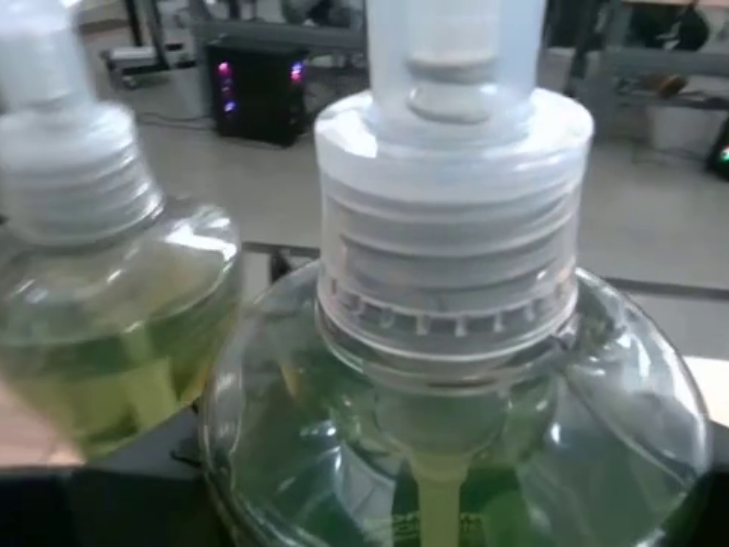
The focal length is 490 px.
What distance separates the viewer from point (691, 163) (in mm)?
2734

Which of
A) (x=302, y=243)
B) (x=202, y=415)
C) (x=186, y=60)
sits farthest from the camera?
(x=186, y=60)

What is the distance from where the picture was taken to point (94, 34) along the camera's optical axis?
4.152 metres

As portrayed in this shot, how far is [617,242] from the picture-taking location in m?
2.017

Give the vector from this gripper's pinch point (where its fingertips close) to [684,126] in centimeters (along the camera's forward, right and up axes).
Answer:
(260.5, 178.5, 84.3)

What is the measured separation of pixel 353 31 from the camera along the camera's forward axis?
8.647 ft

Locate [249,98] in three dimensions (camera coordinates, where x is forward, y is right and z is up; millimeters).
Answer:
(2705, -626, 961)

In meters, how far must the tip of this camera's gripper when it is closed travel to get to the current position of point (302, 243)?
1.955

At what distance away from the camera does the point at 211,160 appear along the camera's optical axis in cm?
262.3

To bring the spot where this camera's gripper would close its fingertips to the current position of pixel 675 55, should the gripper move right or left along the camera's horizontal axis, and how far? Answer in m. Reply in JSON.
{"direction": "right", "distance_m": 1.505}

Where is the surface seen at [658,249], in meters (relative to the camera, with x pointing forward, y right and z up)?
(1.986, 1.205, 0.097)

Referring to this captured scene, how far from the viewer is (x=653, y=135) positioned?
2.732m

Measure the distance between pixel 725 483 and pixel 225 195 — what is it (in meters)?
2.410

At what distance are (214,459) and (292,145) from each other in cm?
291.1

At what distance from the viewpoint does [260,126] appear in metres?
2.781

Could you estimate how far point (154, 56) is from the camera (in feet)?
11.468

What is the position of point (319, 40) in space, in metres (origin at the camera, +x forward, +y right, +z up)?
(2.630, -0.238, 1.246)

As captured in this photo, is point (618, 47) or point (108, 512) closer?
point (108, 512)

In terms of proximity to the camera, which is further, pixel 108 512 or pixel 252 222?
pixel 252 222

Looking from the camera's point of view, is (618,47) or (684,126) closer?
(618,47)

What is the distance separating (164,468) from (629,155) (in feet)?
10.473

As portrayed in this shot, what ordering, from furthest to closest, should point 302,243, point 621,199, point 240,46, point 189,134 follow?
1. point 189,134
2. point 240,46
3. point 621,199
4. point 302,243

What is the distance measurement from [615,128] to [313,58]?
5.825 ft

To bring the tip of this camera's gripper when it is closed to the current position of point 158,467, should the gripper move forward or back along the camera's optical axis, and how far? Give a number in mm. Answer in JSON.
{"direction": "back", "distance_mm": 52}

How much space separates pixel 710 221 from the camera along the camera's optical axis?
2230 millimetres

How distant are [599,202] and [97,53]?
12.184 ft

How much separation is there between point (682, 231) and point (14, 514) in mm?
2548
